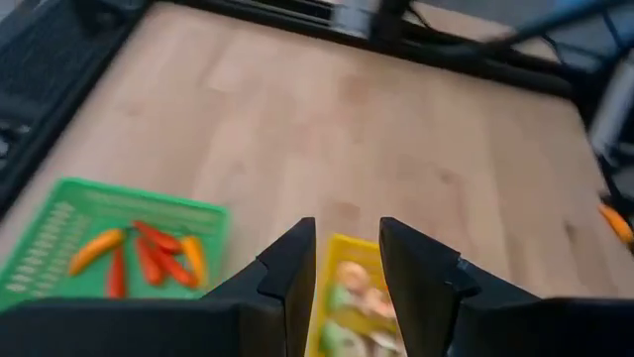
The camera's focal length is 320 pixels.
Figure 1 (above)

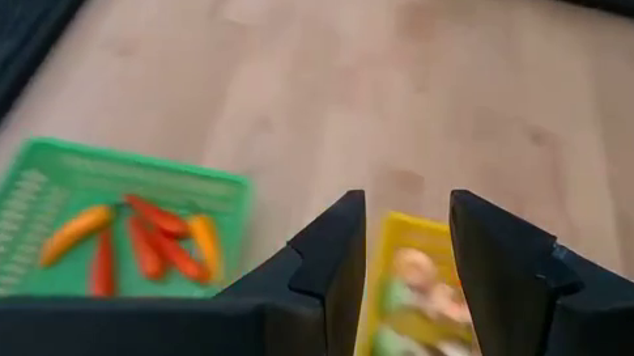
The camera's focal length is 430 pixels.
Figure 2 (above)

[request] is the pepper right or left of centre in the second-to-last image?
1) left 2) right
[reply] 1
